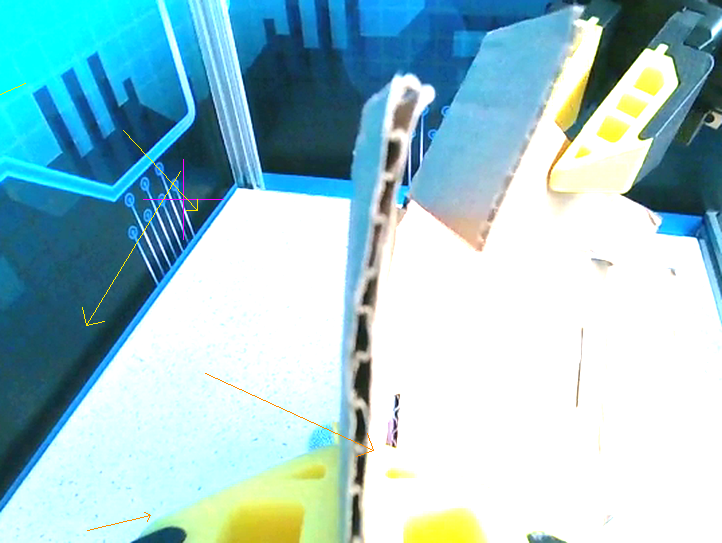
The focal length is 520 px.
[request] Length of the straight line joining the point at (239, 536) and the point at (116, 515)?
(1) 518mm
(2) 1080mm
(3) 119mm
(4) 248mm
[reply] 1
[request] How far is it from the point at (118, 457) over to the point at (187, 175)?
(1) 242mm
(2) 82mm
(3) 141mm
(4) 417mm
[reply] 4
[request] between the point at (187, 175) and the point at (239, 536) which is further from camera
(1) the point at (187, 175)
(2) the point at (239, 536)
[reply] 1
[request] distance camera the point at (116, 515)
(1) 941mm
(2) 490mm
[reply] 2
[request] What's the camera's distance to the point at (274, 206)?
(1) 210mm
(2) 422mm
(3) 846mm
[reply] 3
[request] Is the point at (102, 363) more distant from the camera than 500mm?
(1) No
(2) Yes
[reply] 2
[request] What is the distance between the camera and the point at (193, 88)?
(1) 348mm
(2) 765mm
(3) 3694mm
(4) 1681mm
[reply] 2
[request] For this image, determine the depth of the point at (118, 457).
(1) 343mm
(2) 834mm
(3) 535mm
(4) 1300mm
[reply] 3
